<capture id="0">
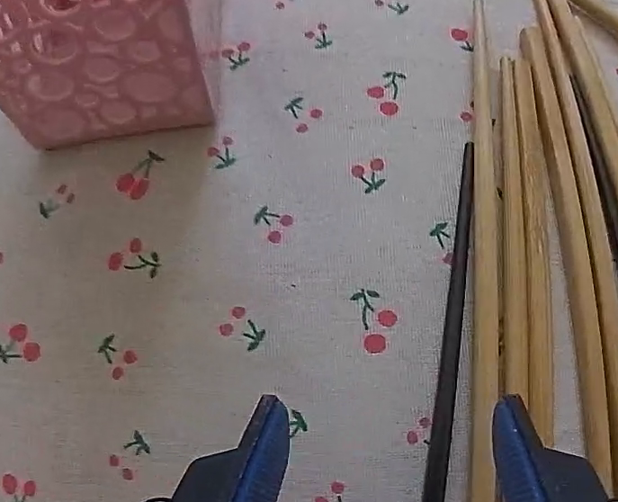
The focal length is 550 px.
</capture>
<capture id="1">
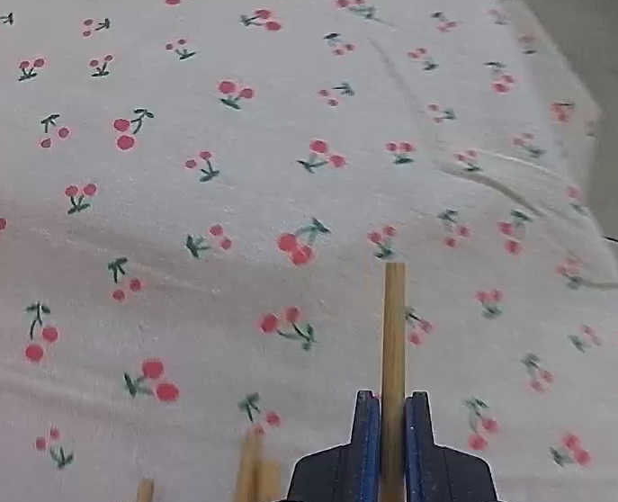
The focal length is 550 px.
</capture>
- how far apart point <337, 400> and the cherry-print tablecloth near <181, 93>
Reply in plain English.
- About 124 mm apart.
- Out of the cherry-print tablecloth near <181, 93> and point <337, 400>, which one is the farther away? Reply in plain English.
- My answer is the cherry-print tablecloth near <181, 93>.
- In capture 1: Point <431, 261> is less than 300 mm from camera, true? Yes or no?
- Yes
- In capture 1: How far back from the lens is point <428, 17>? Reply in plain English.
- Close to 246 mm.
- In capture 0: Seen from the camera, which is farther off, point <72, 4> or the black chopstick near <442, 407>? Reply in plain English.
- The farther one is the black chopstick near <442, 407>.
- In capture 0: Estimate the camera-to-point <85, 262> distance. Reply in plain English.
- Maybe 165 mm.
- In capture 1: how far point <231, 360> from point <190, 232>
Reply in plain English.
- About 43 mm.
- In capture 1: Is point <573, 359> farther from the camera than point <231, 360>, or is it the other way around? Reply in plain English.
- That would be point <573, 359>.
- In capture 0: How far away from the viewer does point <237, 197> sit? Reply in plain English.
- About 171 mm.
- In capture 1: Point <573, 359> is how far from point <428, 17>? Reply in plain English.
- I'd say 170 mm.
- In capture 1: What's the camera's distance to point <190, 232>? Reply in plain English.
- Somewhere near 179 mm.
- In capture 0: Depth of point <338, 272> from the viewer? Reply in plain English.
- Roughly 162 mm from the viewpoint.
